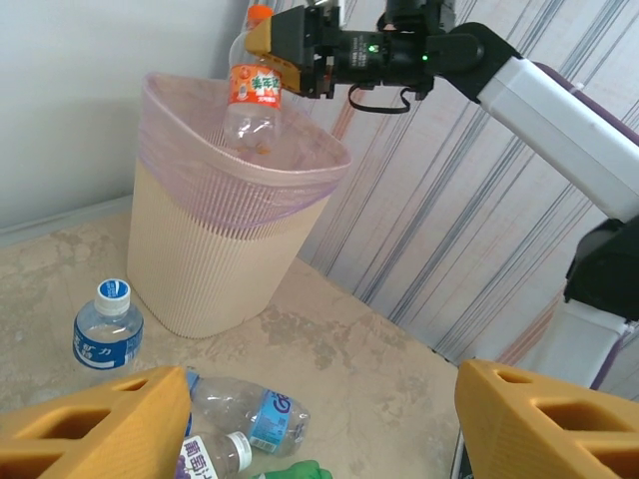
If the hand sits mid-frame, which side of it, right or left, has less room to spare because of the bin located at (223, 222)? Left
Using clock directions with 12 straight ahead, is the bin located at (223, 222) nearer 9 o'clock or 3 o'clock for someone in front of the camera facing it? 3 o'clock
